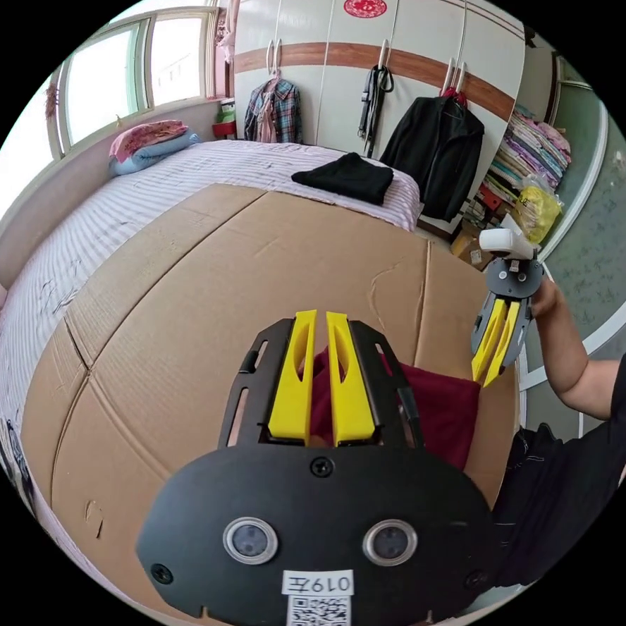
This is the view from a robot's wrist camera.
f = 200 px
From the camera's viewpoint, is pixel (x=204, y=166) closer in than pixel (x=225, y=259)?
nope
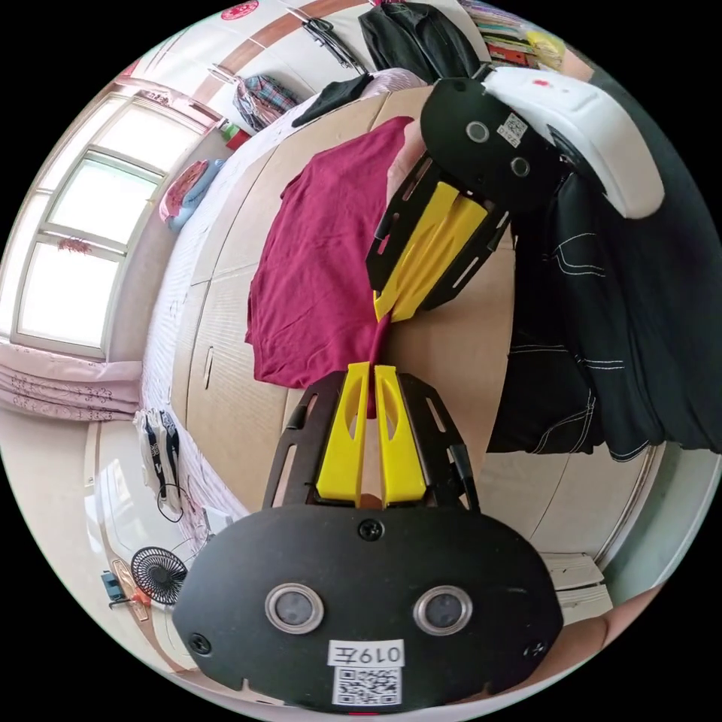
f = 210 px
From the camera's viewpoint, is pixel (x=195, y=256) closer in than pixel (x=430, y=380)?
nope
